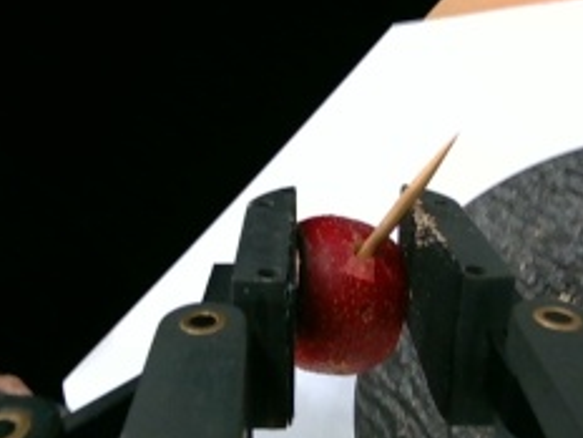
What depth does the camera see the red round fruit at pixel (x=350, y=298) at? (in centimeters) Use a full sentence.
From the lens, the red round fruit at pixel (x=350, y=298) is about 9.2 cm away.

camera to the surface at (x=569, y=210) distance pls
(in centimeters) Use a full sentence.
In camera coordinates, the surface at (x=569, y=210) has a depth of 25.0 cm.

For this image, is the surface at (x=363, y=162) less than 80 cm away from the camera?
yes

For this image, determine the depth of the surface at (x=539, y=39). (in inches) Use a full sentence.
From where the picture was taken, the surface at (x=539, y=39) is about 15.4 in away.

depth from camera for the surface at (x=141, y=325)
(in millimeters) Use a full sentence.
The range from the camera to the surface at (x=141, y=325) is 507 mm.

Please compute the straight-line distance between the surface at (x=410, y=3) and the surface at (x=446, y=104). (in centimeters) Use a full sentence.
The segment joining the surface at (x=410, y=3) and the surface at (x=446, y=104) has a length of 93.2 cm.

